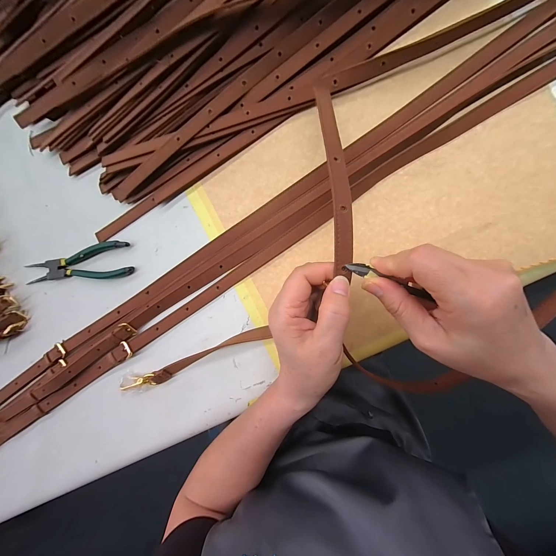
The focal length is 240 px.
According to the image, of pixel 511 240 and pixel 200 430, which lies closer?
pixel 511 240

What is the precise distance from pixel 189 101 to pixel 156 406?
0.386m

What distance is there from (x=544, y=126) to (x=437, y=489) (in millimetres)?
358

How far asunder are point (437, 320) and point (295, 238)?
0.161 meters

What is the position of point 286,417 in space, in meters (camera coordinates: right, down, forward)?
(0.008, 0.128, 0.223)

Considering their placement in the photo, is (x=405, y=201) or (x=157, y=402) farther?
(x=157, y=402)

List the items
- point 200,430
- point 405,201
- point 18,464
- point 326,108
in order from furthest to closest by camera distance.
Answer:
point 18,464 > point 200,430 > point 405,201 > point 326,108

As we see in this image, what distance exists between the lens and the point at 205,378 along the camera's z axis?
0.303 m

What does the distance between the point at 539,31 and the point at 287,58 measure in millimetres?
243

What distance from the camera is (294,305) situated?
0.195m

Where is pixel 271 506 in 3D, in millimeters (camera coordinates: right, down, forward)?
(-6, 211, 223)

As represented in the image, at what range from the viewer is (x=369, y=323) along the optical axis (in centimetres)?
26.3

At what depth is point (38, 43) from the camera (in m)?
0.307

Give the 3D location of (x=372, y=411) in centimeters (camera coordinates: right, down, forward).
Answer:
(15.4, 21.8, 39.4)

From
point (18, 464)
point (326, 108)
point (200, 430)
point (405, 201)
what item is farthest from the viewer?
point (18, 464)

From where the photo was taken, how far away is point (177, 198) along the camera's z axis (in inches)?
12.22

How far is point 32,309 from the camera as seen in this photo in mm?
352

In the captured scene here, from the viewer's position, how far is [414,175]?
26.0cm

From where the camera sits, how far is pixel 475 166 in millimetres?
249

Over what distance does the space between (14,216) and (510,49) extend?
25.54 inches

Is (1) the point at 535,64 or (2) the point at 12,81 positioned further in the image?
(2) the point at 12,81

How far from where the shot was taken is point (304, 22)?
0.260 metres

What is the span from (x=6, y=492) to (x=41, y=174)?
470mm
